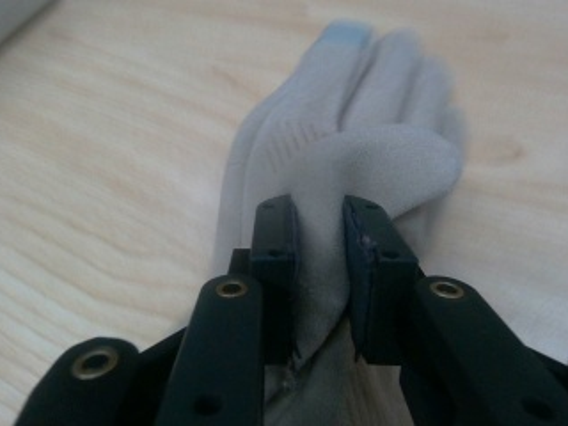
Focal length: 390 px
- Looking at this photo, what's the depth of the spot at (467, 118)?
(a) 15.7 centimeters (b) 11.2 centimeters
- a
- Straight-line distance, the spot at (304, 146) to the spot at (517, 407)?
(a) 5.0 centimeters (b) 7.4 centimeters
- b
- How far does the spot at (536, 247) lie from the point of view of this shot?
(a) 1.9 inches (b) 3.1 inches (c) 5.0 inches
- c
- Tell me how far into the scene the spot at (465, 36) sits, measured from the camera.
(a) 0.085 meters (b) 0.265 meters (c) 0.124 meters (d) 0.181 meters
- d
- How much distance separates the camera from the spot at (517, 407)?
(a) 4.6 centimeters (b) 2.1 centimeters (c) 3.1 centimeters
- a
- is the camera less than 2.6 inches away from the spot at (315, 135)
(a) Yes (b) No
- b
